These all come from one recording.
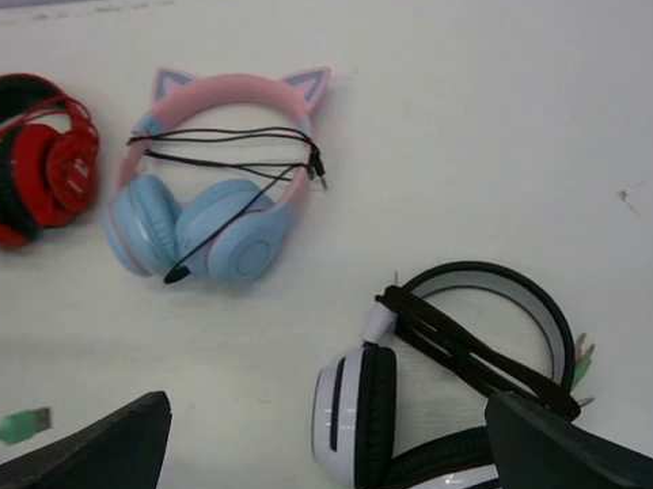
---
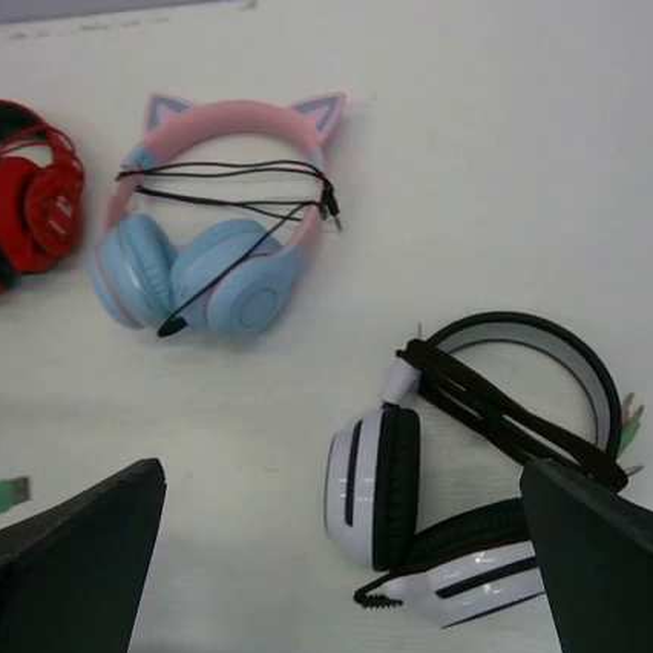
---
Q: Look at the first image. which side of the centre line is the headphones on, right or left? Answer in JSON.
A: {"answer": "left"}
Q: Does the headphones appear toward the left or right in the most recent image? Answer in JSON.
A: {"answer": "left"}
